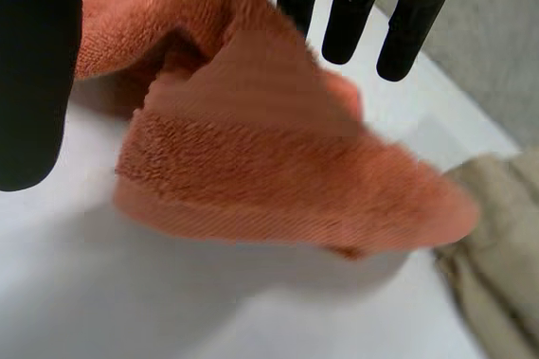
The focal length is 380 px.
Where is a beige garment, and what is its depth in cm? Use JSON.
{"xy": [492, 268], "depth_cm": 22.9}
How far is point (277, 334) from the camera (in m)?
0.179
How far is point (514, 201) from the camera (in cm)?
23.6
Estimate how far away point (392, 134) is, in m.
0.358
